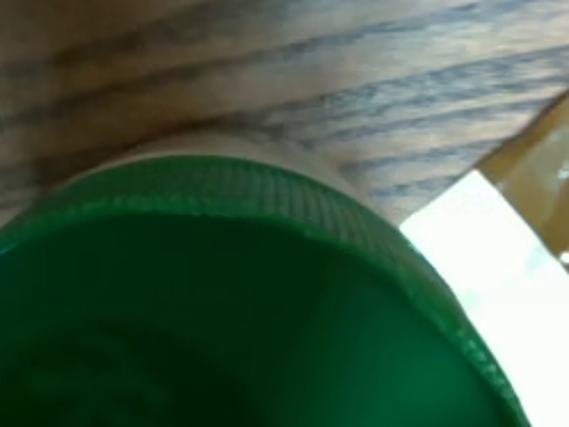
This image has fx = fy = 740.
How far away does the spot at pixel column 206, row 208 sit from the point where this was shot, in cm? The camera is 7 centimetres from the spot at pixel column 206, row 208.
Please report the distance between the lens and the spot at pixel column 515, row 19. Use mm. It's about 143 millimetres away.
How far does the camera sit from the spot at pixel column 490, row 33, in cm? That's 14 centimetres.
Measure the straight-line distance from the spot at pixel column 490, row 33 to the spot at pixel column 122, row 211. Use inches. roughly 4 inches
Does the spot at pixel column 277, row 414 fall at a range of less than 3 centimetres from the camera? no
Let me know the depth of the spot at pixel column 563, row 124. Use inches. 6 inches or so.
